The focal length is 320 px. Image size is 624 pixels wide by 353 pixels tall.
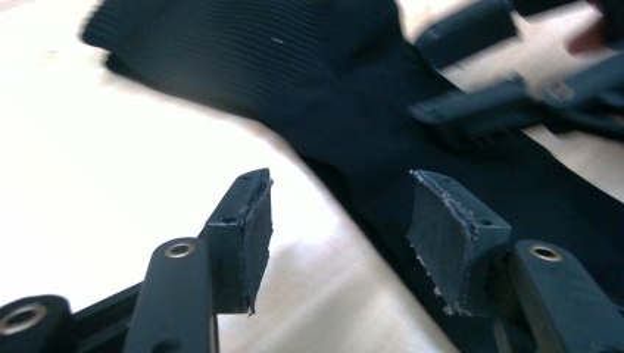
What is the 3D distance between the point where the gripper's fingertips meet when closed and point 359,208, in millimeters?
14

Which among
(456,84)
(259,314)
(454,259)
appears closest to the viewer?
(454,259)

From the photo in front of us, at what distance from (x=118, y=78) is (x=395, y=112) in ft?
0.447

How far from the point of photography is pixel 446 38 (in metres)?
0.138

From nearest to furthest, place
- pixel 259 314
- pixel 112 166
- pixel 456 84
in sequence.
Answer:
1. pixel 259 314
2. pixel 112 166
3. pixel 456 84

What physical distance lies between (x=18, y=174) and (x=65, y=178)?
2.0 centimetres

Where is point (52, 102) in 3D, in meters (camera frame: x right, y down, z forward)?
(-0.124, -0.036, 0.151)

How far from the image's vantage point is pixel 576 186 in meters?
0.120

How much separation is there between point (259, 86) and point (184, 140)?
0.042 m

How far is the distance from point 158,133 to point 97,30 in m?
0.062

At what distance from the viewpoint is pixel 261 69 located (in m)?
0.149

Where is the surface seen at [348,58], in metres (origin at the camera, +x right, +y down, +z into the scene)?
(0.017, -0.058, 0.156)

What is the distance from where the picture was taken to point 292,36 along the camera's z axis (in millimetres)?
155

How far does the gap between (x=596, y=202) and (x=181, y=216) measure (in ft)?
0.508

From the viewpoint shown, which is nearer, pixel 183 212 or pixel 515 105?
pixel 515 105

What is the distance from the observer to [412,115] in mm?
110

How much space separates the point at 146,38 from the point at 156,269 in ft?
0.452

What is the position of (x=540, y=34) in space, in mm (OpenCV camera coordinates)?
(129, -81, 179)

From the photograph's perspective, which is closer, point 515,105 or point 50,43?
point 515,105

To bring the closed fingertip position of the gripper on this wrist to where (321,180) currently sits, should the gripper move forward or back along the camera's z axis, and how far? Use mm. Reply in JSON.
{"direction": "forward", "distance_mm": 19}

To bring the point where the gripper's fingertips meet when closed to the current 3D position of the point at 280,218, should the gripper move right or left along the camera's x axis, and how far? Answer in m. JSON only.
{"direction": "left", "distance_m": 0.022}

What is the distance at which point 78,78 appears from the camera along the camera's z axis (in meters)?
0.158

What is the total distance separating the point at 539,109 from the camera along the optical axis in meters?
0.094

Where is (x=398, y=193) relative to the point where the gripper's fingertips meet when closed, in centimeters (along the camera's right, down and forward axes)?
(2.2, -0.1, 0.3)

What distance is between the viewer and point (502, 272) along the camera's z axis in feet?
0.214

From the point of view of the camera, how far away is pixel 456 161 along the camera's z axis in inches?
5.00
